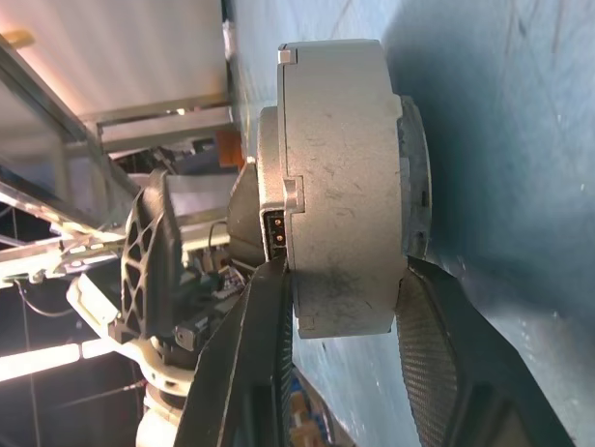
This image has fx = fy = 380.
### Give me the depth of the surface at (277, 217). Use mm. Return JSON.
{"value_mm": 96}

### Find the real distance, not the image one, between the surface at (150, 92) and the surface at (286, 394). Use mm. Return JSON.
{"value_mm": 985}

### does the surface at (576, 257) exceed 100 millimetres in distance from the camera
Return JSON.
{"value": false}

### How far off is the surface at (11, 90) from the surface at (576, 257), in mm? Return JSON.
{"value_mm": 891}

